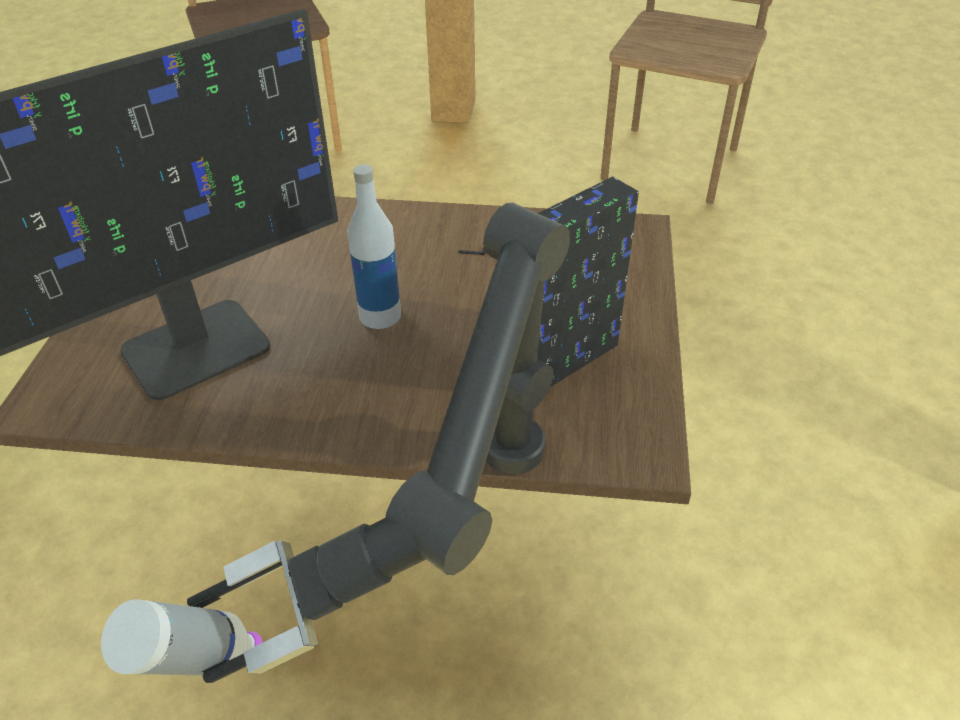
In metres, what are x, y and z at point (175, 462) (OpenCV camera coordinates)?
(-0.760, 0.256, 2.138)

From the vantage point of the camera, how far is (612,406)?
138.3cm

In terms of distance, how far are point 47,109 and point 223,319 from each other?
0.497 meters

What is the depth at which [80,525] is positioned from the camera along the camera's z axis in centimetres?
200.3

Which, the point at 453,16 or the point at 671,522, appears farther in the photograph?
the point at 453,16

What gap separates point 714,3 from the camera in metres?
4.202

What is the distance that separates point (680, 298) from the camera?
101.50 inches

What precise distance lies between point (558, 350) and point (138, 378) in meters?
0.699

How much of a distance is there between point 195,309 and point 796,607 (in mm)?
1366

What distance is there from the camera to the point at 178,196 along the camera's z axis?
4.274 feet

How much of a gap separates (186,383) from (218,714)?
706 millimetres

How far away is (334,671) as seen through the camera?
173.8cm

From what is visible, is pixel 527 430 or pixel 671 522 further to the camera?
pixel 671 522

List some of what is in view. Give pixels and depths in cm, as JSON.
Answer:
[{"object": "bottle", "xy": [373, 256], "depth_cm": 141.5}]

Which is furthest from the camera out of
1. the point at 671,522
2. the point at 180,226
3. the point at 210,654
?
the point at 671,522

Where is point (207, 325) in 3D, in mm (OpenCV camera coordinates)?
(-484, -61, 1521)

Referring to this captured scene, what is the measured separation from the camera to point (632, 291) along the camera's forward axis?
5.229 ft

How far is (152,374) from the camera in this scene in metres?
1.433
